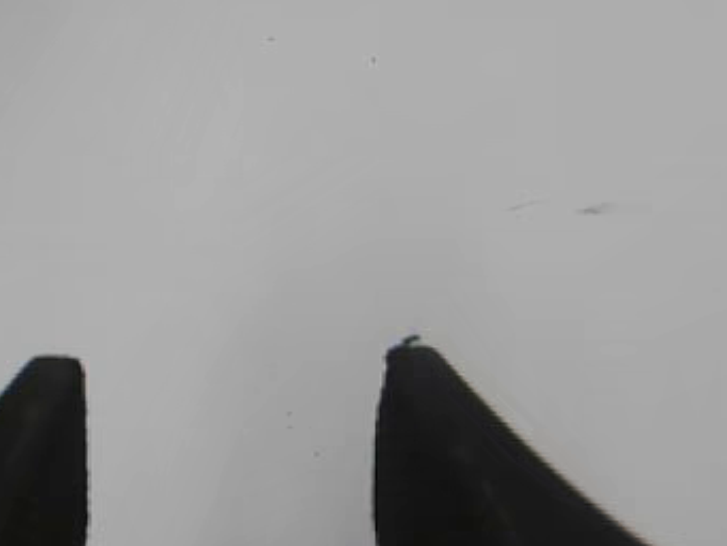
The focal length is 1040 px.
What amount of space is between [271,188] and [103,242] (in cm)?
6.5

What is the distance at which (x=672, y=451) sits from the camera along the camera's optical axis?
36.0 centimetres

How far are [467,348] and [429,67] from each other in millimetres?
123

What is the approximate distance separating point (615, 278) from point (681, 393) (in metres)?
0.046

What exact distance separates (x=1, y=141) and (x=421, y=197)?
15.8cm

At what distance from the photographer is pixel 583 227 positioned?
39.7 centimetres

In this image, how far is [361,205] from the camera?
387mm

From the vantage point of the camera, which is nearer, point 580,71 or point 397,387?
point 397,387

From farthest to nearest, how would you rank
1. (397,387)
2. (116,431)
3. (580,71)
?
1. (580,71)
2. (116,431)
3. (397,387)

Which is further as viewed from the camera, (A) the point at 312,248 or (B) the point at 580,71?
(B) the point at 580,71

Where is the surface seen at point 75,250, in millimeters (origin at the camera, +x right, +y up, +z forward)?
(-101, 8, 361)

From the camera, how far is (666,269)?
1.290 ft

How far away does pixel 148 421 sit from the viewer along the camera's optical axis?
0.336 m

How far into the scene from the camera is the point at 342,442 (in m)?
0.344

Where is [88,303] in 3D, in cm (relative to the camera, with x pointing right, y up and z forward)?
(-9.4, -1.1, 35.2)

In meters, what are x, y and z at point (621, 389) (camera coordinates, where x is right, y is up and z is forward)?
(0.086, -0.039, 0.368)

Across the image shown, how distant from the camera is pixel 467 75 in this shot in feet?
1.390

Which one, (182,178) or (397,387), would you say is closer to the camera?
(397,387)

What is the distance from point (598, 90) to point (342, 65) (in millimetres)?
102

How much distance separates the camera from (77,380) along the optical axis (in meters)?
0.108

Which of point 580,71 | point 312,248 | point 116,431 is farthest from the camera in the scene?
point 580,71

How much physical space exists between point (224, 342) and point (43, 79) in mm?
132

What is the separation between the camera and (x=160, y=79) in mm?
402
